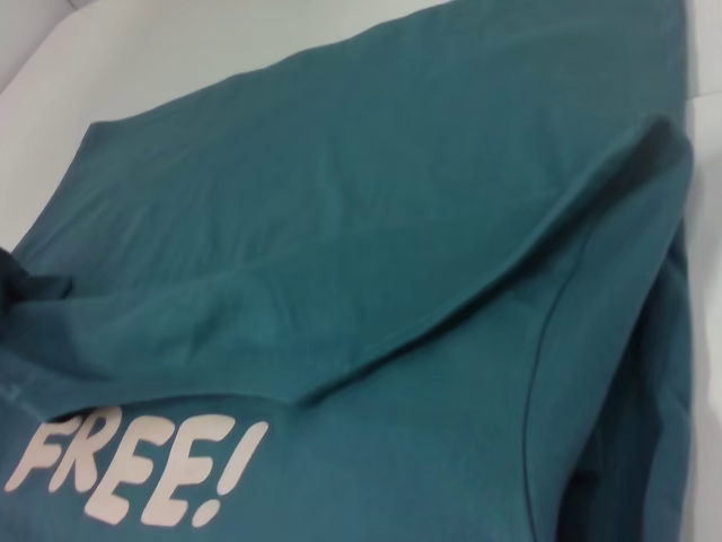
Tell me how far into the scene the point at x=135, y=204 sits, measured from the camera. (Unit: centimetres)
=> Approximately 54.1 cm.
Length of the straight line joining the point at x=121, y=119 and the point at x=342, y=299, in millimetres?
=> Straight line: 436 mm.
